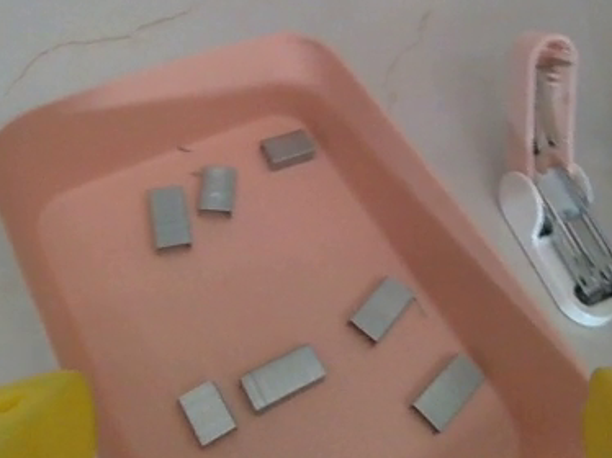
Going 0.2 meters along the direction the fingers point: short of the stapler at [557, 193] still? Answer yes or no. no
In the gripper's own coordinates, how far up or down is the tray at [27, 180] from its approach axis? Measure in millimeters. down by 30 millimeters
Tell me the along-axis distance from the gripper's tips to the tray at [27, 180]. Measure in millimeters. 128 millimeters
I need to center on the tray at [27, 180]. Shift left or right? left
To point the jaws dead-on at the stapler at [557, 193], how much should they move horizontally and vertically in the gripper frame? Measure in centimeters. right by 8.8 centimeters, then down by 5.0 centimeters
